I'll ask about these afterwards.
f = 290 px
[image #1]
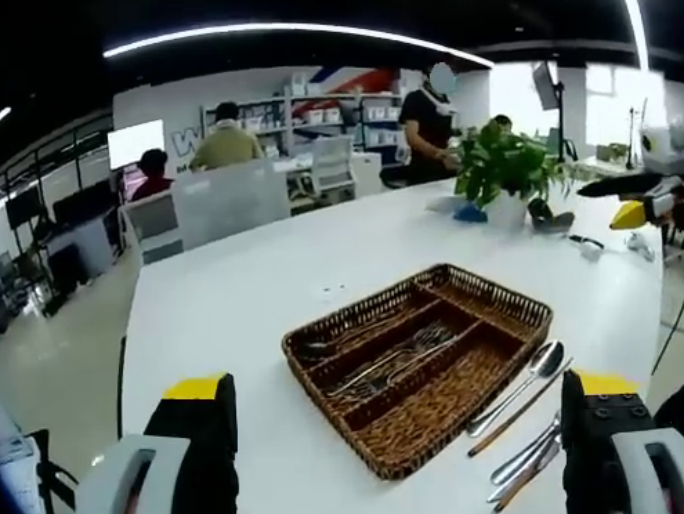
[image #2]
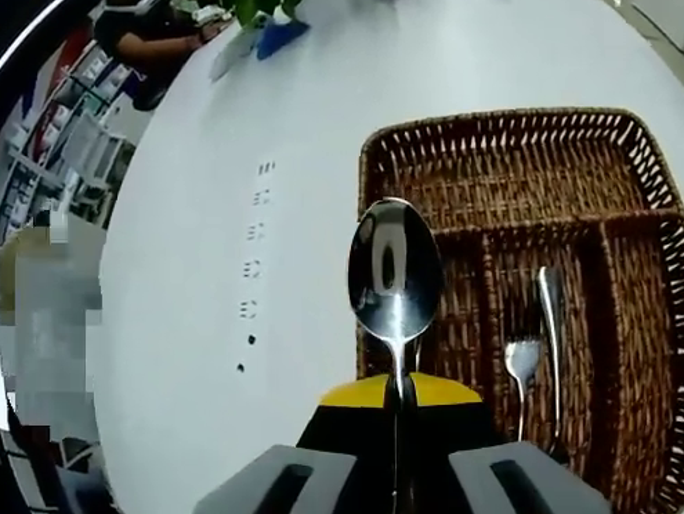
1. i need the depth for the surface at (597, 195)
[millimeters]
Approximately 166mm
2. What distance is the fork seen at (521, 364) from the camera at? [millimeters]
Approximately 162mm
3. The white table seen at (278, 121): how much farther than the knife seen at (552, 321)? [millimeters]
Approximately 201mm
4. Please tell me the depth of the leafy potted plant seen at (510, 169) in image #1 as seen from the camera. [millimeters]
Approximately 669mm
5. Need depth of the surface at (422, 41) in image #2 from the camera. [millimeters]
Approximately 309mm
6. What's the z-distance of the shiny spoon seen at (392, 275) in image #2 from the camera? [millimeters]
Approximately 114mm
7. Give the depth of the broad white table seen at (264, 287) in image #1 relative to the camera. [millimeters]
Approximately 656mm
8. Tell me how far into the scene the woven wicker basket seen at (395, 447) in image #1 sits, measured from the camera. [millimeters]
Approximately 273mm
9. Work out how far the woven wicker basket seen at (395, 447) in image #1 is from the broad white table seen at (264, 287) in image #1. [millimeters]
Approximately 470mm
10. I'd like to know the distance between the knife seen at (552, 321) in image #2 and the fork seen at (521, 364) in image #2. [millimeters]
Approximately 37mm
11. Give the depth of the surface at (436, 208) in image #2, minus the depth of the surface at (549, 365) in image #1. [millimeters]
-88mm
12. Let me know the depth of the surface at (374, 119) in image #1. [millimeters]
Approximately 5294mm
